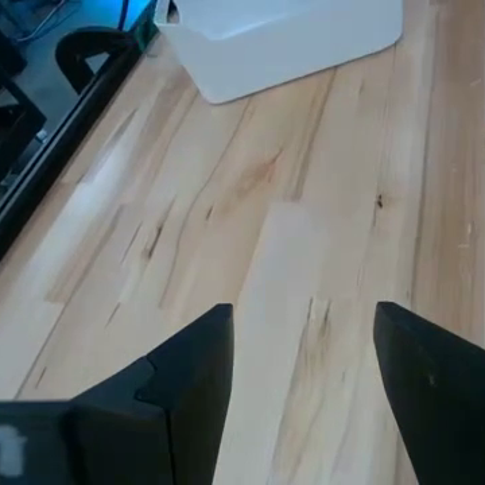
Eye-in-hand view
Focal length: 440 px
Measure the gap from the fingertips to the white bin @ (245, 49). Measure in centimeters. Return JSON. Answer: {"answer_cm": 29.7}
